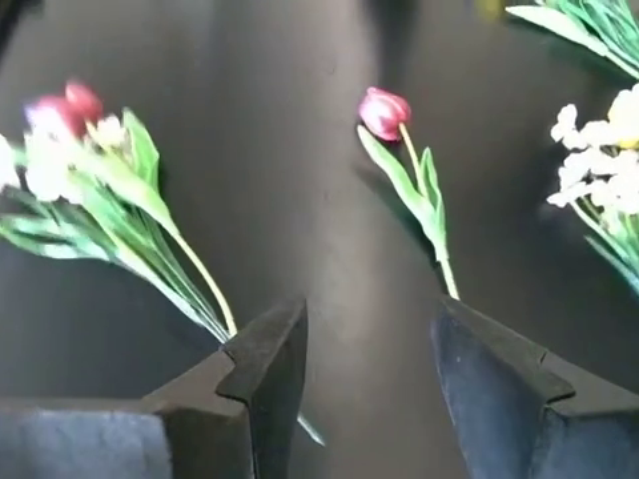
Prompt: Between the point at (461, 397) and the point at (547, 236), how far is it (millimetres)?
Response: 299

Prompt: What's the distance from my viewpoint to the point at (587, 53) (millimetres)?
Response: 423

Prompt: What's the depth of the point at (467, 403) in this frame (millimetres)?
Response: 83

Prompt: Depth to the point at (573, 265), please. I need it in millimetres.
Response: 331

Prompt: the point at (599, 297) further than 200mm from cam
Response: yes

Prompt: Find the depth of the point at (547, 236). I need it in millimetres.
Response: 340

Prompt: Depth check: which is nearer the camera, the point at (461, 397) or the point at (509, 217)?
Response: point at (461, 397)

